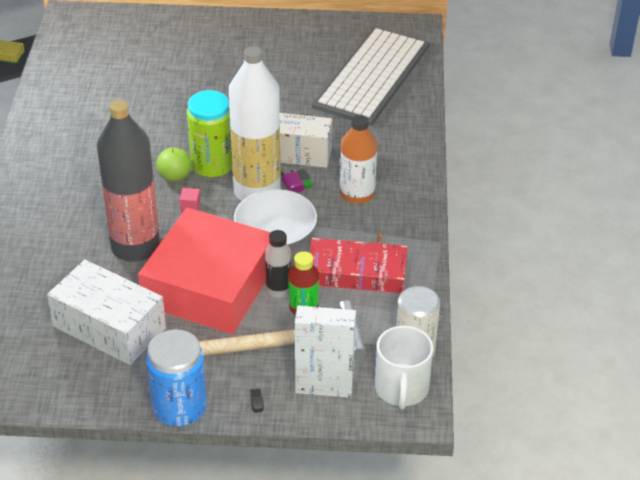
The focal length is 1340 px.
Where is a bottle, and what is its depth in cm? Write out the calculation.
Pixel: (255, 127)
Edge pixels: (231, 124), (279, 122)
Size in the image = sqrt((279 - 231)**2 + (124 - 122)**2) = 48 px
Actual size ~ 8.4 cm
Distance from the camera = focal length * actual size / size in the image = 1340 * 8.4 / 48 = 234.5 cm
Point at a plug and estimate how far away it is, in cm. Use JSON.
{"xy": [256, 400], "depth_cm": 209.9}
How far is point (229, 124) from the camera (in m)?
2.450
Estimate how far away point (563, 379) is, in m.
3.043
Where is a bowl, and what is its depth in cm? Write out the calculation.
Pixel: (278, 213)
Edge pixels: (245, 198), (312, 228)
Size in the image = sqrt((312 - 245)**2 + (228 - 198)**2) = 73 px
Actual size ~ 13.9 cm
Distance from the camera = focal length * actual size / size in the image = 1340 * 13.9 / 73 = 255.2 cm
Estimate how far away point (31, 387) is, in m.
2.135
